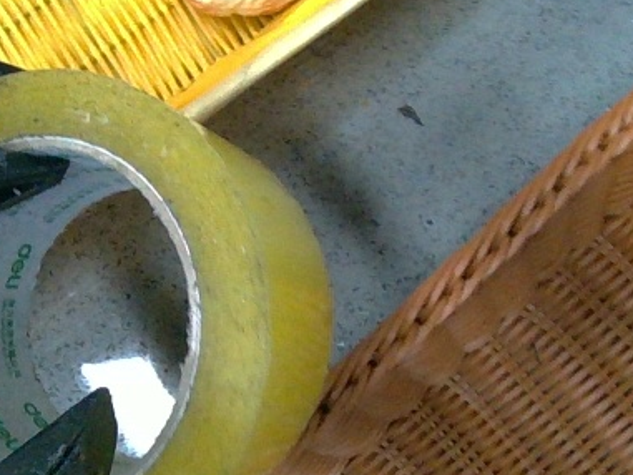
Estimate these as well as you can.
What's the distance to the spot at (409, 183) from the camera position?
31.2 centimetres

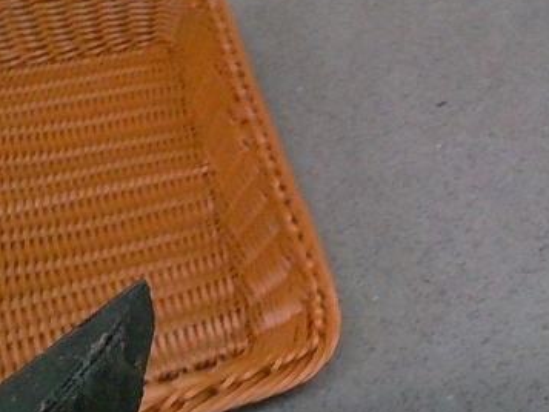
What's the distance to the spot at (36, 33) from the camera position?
48.0 centimetres

